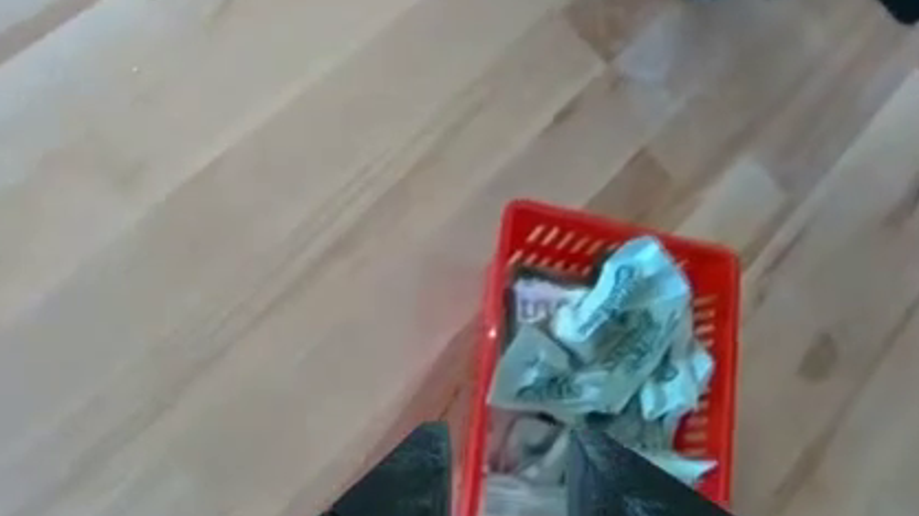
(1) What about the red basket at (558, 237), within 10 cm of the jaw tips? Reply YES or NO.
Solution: NO
